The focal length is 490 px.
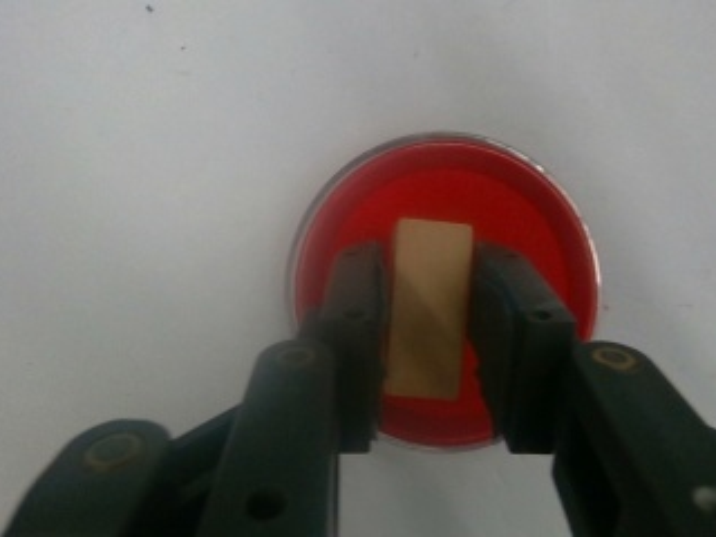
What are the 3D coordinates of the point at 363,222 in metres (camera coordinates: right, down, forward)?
(0.002, -0.012, 0.123)

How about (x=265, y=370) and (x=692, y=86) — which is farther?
(x=692, y=86)

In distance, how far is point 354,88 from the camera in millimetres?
134

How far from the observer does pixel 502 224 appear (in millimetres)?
124

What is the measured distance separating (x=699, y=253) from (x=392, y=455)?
0.350 feet

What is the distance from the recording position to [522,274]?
0.085 meters

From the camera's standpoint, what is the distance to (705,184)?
0.137m

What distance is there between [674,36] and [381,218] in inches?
4.07

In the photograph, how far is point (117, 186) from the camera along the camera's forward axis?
0.133 m

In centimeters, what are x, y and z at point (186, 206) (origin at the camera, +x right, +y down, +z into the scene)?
(-4.6, -1.6, 13.3)

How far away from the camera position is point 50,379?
13.3 centimetres

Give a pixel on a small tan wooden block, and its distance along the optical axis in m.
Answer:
(428, 305), 0.093 m

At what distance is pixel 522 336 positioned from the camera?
72 mm

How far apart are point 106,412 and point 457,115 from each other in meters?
0.125

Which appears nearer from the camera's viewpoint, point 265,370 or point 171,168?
point 265,370

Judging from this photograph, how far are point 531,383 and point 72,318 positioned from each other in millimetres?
118

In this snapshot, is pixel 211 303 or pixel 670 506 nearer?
pixel 670 506

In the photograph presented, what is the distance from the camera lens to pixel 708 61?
0.136 m
